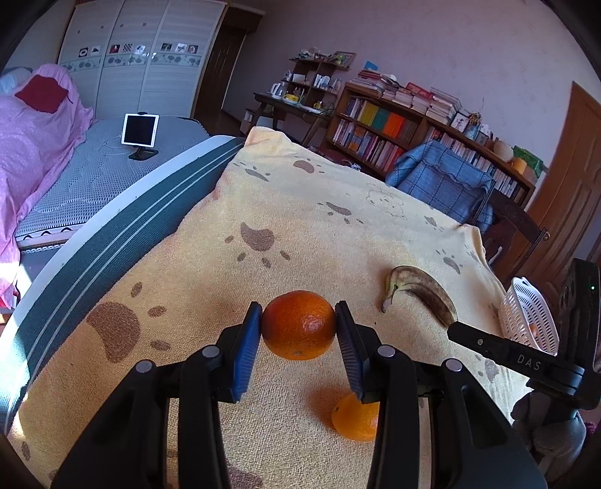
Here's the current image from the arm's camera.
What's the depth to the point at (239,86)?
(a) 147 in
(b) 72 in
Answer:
a
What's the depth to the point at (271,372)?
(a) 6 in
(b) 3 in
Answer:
a
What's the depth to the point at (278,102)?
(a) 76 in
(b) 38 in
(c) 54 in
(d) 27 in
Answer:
a
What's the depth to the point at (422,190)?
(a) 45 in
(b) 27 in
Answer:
a
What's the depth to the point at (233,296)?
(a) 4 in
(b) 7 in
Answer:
b
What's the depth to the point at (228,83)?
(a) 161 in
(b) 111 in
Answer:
a
